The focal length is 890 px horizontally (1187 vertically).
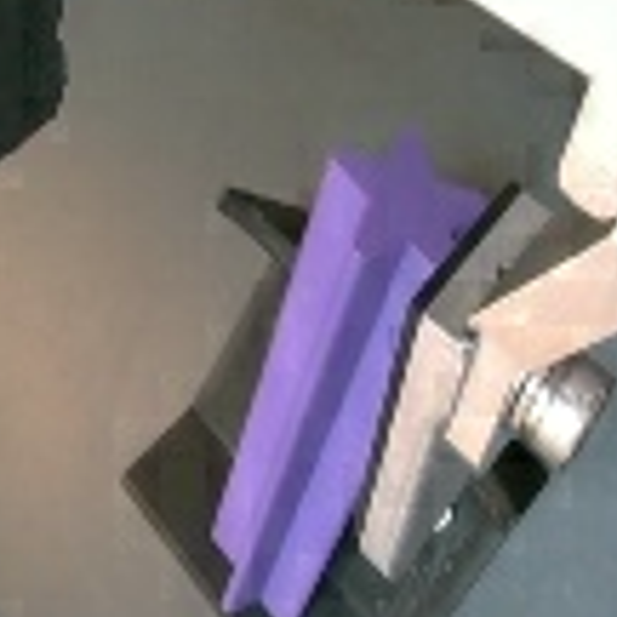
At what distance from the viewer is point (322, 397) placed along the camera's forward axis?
0.262 metres

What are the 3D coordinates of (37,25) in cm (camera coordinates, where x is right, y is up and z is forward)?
(-4.7, 3.7, 15.6)

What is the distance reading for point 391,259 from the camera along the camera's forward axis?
23.4 centimetres

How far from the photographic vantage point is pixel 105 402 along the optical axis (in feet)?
1.303

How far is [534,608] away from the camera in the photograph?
33.5 cm

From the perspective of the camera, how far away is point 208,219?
1.247ft

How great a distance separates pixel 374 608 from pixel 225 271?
0.119 m

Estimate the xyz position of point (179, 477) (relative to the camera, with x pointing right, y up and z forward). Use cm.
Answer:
(-5.2, -5.1, 35.7)

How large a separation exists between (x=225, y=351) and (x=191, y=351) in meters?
0.020

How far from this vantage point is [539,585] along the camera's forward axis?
334mm

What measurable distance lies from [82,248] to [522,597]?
0.708 feet

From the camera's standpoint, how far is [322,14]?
365 mm

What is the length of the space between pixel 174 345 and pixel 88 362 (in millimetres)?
45

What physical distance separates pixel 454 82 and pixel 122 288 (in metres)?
0.151

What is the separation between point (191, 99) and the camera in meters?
0.384

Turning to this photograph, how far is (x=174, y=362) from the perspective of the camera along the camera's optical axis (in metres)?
0.385

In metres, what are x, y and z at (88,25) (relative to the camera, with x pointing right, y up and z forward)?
(-0.098, 0.094, 0.401)
